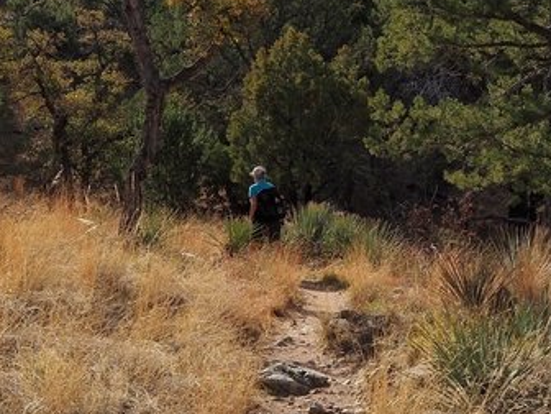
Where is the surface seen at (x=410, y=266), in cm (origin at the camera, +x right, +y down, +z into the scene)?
(151, 65, 933)

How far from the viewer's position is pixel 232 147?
85.2 feet

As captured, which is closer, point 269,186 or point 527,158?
point 527,158

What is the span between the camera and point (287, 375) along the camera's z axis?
227 inches

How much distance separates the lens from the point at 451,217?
9.83 metres

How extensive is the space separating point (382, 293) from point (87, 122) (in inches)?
765

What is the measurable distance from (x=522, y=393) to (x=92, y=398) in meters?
2.35

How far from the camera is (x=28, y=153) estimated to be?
1010 inches

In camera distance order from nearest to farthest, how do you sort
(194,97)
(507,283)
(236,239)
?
(507,283) < (236,239) < (194,97)

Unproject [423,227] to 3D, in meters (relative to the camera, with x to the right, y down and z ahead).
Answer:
(1.90, 0.25, 10.68)

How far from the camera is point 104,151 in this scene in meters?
26.7

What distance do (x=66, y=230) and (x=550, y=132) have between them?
5.40m

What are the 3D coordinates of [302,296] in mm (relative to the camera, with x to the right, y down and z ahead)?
(274, 876, 8429)

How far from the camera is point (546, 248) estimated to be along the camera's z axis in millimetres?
7832

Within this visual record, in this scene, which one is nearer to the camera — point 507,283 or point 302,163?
point 507,283

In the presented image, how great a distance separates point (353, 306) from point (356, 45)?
896 inches

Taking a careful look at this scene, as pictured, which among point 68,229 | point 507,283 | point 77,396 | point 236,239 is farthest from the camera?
point 236,239

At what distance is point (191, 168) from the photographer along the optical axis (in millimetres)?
23514

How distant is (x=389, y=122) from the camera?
10.5m

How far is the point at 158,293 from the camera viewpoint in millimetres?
6396

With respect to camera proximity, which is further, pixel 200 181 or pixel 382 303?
pixel 200 181

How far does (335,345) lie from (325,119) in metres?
19.0

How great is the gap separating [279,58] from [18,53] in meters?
7.69
